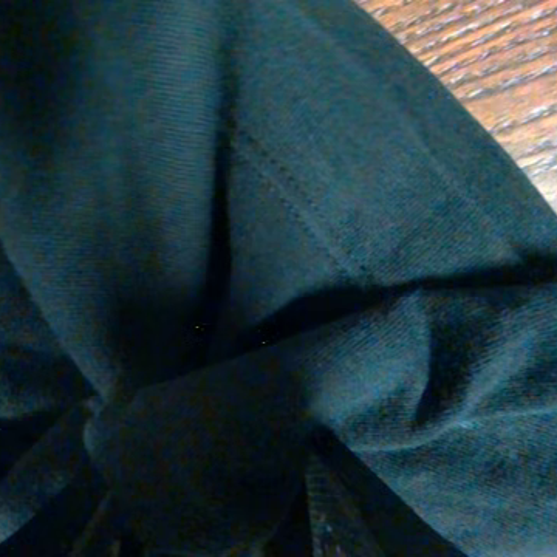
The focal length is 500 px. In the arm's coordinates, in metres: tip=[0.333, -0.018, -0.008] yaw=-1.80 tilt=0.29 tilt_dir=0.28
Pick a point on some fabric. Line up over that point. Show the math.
Fabric: at (149, 242)
Spot straight below the gripper: (224, 461)
Error right in the picture ≈ -0.015 m
Error up in the picture ≈ 0.041 m
Picture right, in the arm's axes = (cos(yaw), sin(yaw)) = (cos(-1.80), sin(-1.80)) = (-0.227, -0.974)
Picture up, in the arm's axes = (-sin(yaw), cos(yaw)) = (0.974, -0.227)
Move = error right × picture right + error up × picture up = -0.015 × (-0.227, -0.974) + 0.041 × (0.974, -0.227) = (0.043, 0.005) m
Goal = tip + move = (0.333, -0.018) + (0.043, 0.005) = (0.376, -0.013) m
Distance to move = √(0.043² + 0.005²) = 0.043 m
Lined up before the move (within 0.02 m)? 0.043 ≥ 0.02, so no
